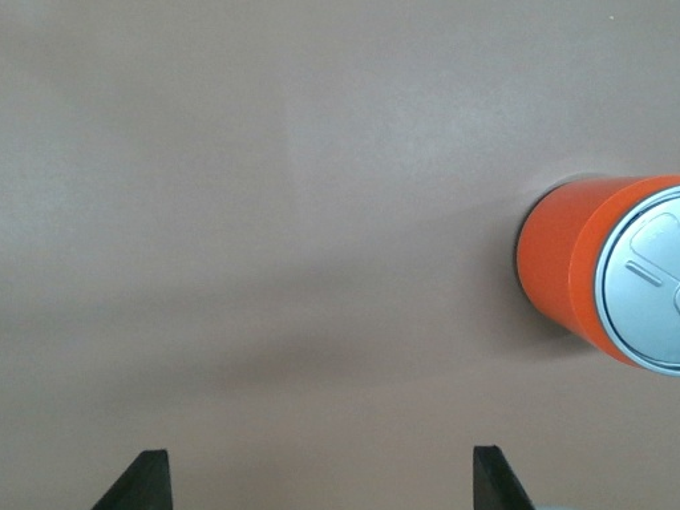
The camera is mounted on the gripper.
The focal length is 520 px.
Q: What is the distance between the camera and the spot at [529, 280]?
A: 58.2 centimeters
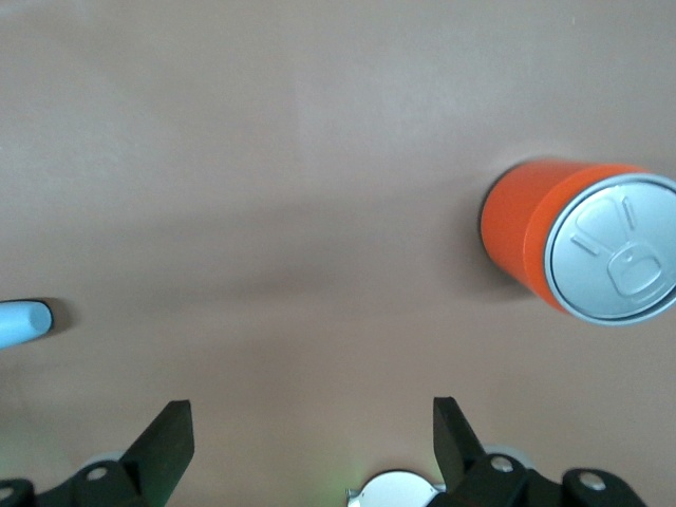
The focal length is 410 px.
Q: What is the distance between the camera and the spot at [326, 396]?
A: 72.4 centimeters
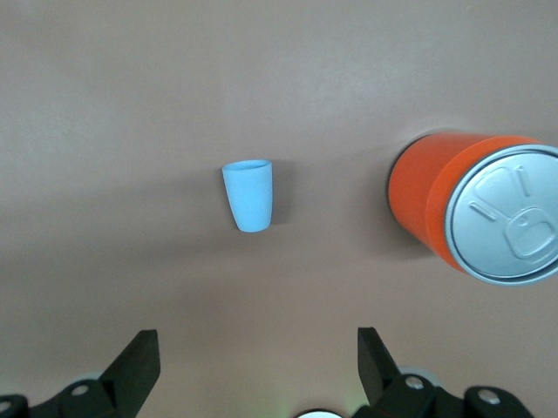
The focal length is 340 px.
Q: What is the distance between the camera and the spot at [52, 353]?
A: 68.5 centimeters
